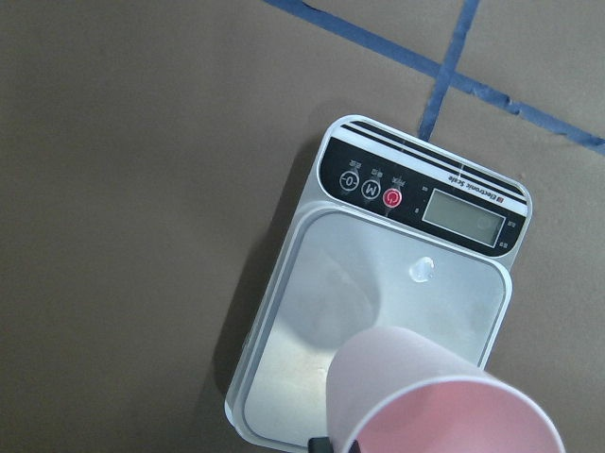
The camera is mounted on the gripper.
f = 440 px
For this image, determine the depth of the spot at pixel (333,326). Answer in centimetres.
26.0 cm
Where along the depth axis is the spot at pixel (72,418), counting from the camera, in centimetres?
27.3 cm
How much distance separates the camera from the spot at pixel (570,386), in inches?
13.3 in
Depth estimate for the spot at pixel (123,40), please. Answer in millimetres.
250 mm
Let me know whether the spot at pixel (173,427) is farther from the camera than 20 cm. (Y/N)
Y
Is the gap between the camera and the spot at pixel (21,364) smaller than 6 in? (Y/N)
N
